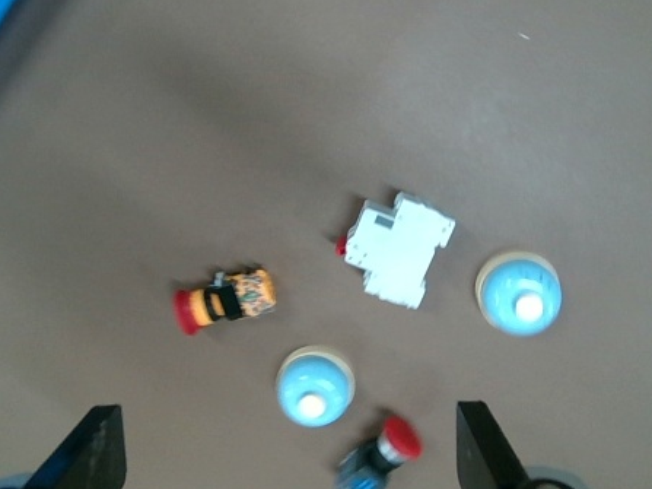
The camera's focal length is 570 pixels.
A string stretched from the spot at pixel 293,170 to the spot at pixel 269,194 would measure 2.9 centimetres.
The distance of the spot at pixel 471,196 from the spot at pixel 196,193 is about 22.0 centimetres.
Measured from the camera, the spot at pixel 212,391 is 50.5 centimetres away.
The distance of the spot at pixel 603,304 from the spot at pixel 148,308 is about 37.7 centimetres.
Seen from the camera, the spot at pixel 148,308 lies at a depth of 48.7 centimetres.
